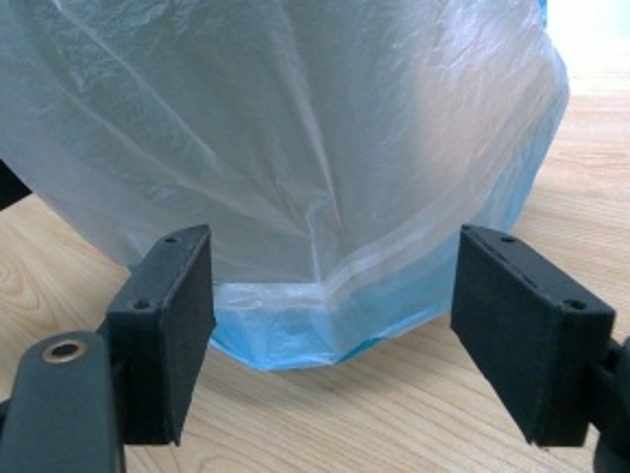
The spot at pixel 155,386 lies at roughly 0.072 m from the camera.
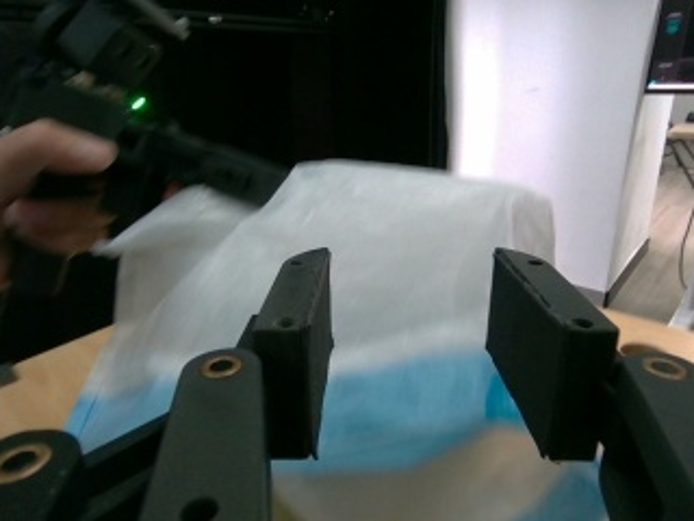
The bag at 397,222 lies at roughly 0.221 m from the camera.
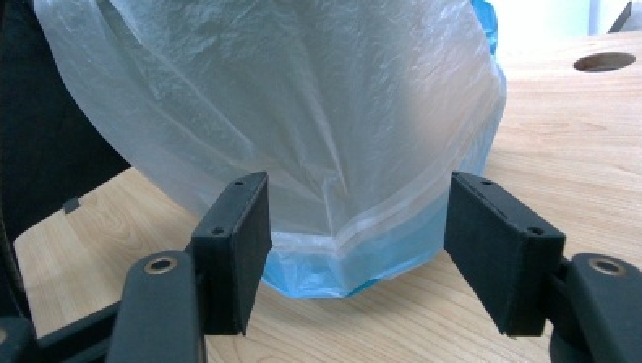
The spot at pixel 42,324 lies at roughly 0.305 m from the camera.
